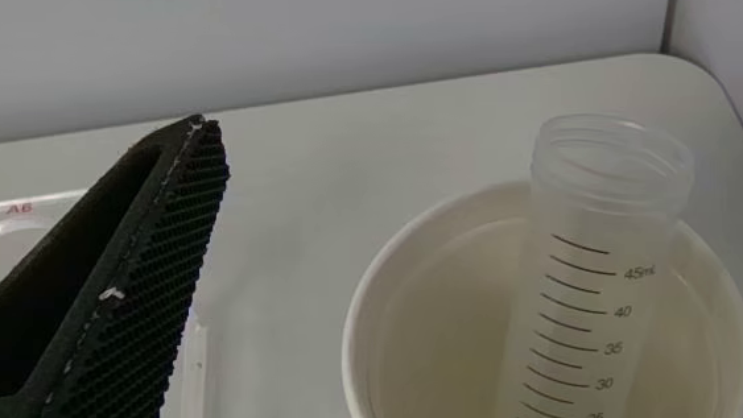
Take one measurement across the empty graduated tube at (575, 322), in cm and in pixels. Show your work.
True size ≈ 2.8 cm
Edges: (512, 312), (647, 335)
Apparent size = √((647 − 512)² + (335 − 312)²) = 137 px
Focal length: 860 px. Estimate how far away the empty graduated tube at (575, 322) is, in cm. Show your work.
Depth = focal length × true size / apparent size = 860 × 2.8 / 137 = 17.6 cm
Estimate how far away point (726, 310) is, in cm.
16.4
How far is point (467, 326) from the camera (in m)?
0.188
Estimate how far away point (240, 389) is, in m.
0.257
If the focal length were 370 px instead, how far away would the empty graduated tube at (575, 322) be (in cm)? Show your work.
Depth = focal length × true size / apparent size = 370 × 2.8 / 137 = 7.6 cm
